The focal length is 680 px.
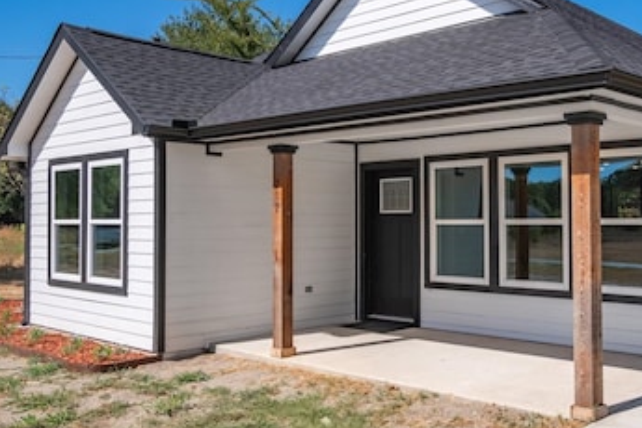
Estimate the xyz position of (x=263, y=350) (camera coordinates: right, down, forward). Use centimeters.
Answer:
(-66, 161, 813)

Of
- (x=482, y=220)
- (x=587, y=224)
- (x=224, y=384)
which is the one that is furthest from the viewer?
(x=482, y=220)

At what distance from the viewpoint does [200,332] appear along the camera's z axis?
8553mm

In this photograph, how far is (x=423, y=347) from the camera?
26.4 ft

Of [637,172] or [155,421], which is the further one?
[637,172]

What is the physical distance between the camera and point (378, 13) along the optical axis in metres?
8.96

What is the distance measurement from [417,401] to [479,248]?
3.18 m

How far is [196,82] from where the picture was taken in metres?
9.73

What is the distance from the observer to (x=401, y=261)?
9.63 m

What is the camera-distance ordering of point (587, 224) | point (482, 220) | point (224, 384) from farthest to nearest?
point (482, 220)
point (224, 384)
point (587, 224)

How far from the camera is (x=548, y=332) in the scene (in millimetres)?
7873

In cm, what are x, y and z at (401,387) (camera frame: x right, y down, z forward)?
(76, 163, 632)

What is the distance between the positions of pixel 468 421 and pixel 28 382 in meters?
4.66

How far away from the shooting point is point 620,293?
7189mm

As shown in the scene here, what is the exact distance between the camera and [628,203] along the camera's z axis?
720 cm

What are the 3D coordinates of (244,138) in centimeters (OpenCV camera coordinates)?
(-86, -87, 799)

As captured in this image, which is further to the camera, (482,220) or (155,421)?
(482,220)

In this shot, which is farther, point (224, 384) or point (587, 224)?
point (224, 384)

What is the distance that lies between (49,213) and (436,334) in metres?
5.91

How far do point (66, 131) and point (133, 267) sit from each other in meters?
2.63

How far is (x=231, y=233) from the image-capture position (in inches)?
347

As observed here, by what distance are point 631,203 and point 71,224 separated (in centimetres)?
745

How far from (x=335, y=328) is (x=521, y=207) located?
125 inches
